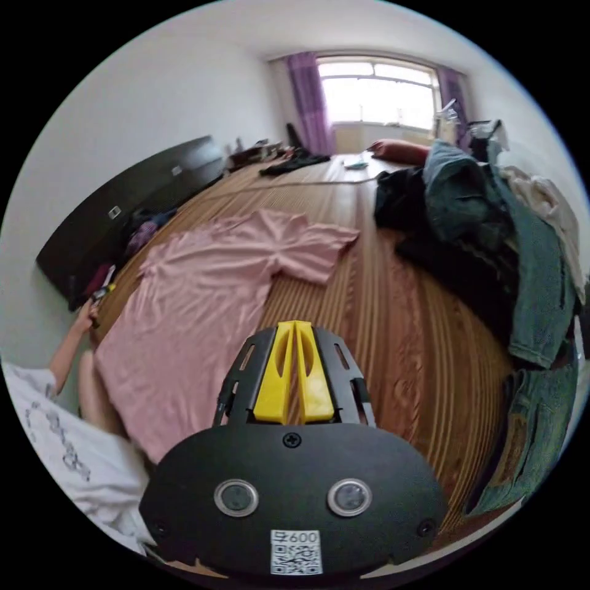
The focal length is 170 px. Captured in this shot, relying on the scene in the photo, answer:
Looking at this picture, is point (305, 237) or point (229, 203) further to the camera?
point (229, 203)

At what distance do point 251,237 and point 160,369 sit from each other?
56.9cm

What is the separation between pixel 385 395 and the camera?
242 millimetres

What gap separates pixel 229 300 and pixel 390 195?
62.8cm

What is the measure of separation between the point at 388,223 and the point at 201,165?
249.9 cm

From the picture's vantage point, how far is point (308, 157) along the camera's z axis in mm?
1424

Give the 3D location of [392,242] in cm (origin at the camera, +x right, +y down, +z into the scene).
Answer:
(29.6, -18.2, 45.8)

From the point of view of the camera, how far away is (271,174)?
1271 mm

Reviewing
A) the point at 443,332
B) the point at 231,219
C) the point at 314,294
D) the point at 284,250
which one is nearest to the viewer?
the point at 443,332

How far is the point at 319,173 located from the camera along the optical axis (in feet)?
3.414

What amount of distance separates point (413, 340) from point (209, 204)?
1.474 metres

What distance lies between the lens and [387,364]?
0.272 m

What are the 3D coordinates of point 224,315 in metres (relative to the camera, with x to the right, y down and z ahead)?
(-0.194, 0.035, 0.450)

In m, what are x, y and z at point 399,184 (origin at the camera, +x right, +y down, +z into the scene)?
(0.376, -0.421, 0.465)

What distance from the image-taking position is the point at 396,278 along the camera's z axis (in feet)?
1.245

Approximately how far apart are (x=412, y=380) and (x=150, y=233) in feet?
5.880

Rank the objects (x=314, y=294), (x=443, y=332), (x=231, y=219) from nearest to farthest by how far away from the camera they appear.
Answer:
(x=443, y=332)
(x=314, y=294)
(x=231, y=219)

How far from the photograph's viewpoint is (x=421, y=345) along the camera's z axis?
0.885ft

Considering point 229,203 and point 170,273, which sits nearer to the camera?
point 170,273

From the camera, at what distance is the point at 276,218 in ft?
2.267

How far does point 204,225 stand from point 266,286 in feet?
2.314

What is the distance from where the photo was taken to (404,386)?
240 millimetres

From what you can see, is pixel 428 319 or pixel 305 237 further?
pixel 305 237
